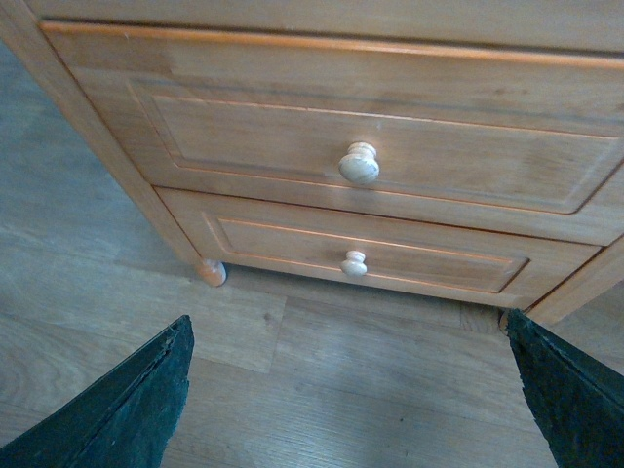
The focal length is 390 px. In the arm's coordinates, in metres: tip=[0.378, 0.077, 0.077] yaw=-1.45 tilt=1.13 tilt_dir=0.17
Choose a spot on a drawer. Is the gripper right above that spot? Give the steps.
Drawer: pixel (293, 132)
Spot straight below the gripper: (350, 462)
Offset right in the picture ≈ -0.027 m
Offset up in the picture ≈ 0.156 m
Picture right, in the arm's axes = (cos(yaw), sin(yaw)) = (cos(-1.45), sin(-1.45)) = (0.121, -0.993)
Picture up, in the arm's axes = (-sin(yaw), cos(yaw)) = (0.993, 0.121)
Move = offset right × picture right + offset up × picture up = -0.027 × (0.121, -0.993) + 0.156 × (0.993, 0.121) = (0.152, 0.046) m
Goal = tip + move = (0.378, 0.077) + (0.152, 0.046) = (0.530, 0.123) m
Distance to move = √(0.152² + 0.046²) = 0.159 m
Lined up (within 0.02 m)? 0.159 ≥ 0.02, so no
